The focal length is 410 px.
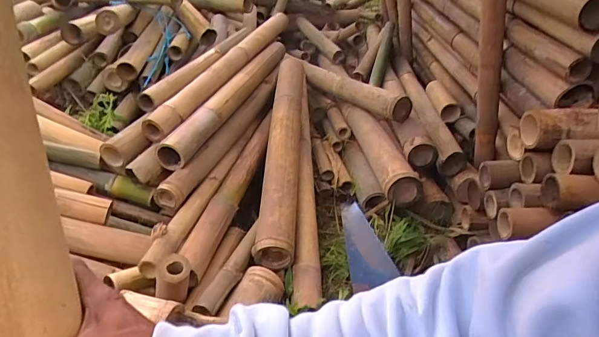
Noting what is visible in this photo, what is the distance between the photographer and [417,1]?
1.493 meters

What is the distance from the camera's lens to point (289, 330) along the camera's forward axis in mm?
327

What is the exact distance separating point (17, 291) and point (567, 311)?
0.351 meters

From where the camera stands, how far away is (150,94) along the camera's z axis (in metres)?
1.049

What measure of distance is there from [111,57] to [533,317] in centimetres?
142.5

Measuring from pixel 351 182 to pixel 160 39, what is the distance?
810 mm

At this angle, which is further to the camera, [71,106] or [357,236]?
[71,106]

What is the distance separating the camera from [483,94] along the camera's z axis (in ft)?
3.215

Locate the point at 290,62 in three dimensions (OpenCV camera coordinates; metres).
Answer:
(-0.031, -0.356, 1.386)

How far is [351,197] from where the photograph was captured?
3.778 ft

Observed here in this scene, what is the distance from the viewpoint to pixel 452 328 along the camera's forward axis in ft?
0.985

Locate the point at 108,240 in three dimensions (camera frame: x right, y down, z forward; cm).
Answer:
(-38.2, 14.5, 82.7)

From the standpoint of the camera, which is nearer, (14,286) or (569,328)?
(569,328)

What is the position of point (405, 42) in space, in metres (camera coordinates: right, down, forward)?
(0.446, -0.530, 1.735)

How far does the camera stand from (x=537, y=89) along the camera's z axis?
0.862 m

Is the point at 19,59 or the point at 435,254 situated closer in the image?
the point at 19,59

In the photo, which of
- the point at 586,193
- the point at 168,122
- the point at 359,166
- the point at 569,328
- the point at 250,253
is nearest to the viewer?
the point at 569,328

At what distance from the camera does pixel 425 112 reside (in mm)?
1344

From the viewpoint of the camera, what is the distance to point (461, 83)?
1.309 m

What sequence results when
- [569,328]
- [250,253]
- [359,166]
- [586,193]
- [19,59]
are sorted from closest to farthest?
[569,328] < [19,59] < [586,193] < [250,253] < [359,166]

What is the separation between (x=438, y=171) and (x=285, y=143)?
1.341 ft

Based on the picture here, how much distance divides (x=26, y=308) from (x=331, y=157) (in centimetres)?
102.4

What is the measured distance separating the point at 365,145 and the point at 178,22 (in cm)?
81.4
